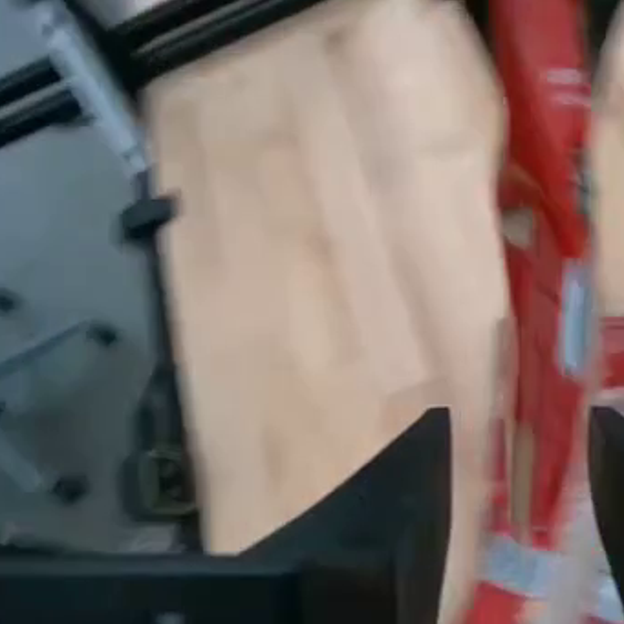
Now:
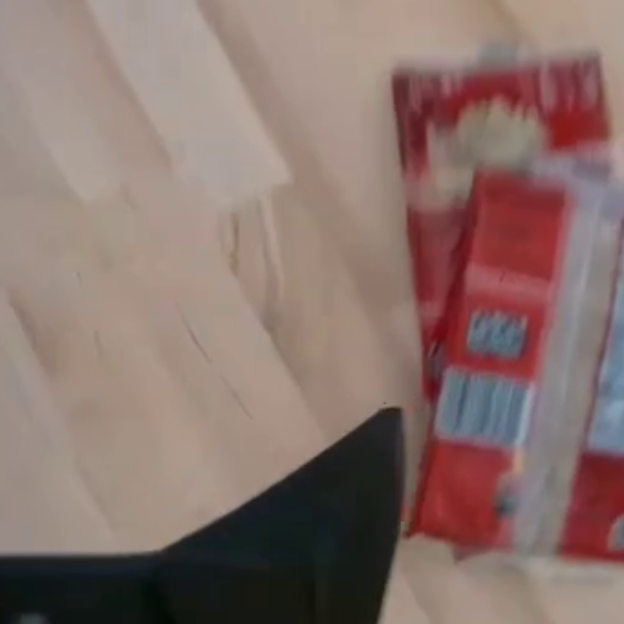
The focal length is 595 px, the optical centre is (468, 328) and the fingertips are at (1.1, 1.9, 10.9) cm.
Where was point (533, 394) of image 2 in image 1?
[549, 561]
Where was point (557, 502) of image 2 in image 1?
out of view
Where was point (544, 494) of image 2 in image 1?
out of view
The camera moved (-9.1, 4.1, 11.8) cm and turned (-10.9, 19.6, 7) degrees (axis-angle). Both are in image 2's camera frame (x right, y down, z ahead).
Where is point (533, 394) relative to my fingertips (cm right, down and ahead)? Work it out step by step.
Same point in image 1: (549, 561)
Lens distortion: small
With the camera's turn undone = (549, 561) rotated by (10.9, -19.6, -7) degrees = (364, 440)
Shift in x = 364 - 533 = -169 px
Pixels from centre = 364 - 468 = -104 px
Depth = (focal length × move right - pixels from centre × move ahead) / shift = (595 × (-9.1) - (-104) × 11.8) / (-169) = (-5414.5 - (-1227.2)) / (-169) = -4187.3 / (-169) = 24.8 cm
Right of the camera = (x - centre x) × depth / focal length = (533 - 468) × 24.8 / 595 = 2.7 cm
Down from the camera = (y - centre y) × depth / focal length = (394 - 328) × 24.8 / 595 = 2.8 cm
Offset = (right, down, depth) - fingertips = (2.7, 2.8, 24.8) - (1.1, 1.9, 10.9) = (1.6, 0.9, 13.9) cm
Between the fingers? no
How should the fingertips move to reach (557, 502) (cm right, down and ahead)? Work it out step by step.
Same point in image 1: out of view, so can't triangulate
Depth ≈ 25.1 cm
Right of the camera = (x - centre x) × depth / focal length = (557 - 468) × 25.1 / 595 = 3.8 cm
Down from the camera = (y - centre y) × depth / focal length = (502 - 328) × 25.1 / 595 = 7.3 cm
Offset = (right, down, depth) - fingertips = (3.8, 7.3, 25.1) - (1.1, 1.9, 10.9) = (2.7, 5.4, 14.2) cm
Between the fingers? no
